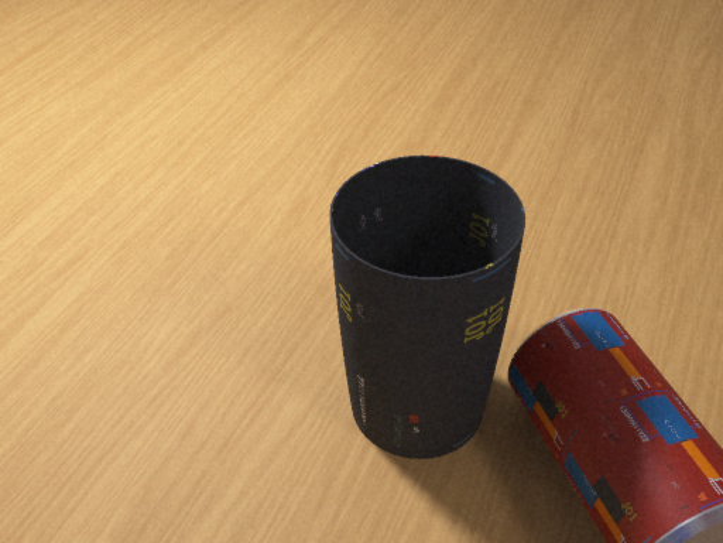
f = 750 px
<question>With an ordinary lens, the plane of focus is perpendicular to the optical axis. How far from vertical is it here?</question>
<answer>about 44 deg</answer>
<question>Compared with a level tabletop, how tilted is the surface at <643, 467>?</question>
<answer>about 31 deg</answer>
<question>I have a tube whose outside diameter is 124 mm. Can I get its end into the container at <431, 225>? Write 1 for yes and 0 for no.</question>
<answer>0</answer>
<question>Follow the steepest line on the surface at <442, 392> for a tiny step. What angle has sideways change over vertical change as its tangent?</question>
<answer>about 3 deg</answer>
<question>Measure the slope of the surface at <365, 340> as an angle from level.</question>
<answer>about 88 deg</answer>
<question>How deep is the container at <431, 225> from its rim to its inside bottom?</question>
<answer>about 134 mm</answer>
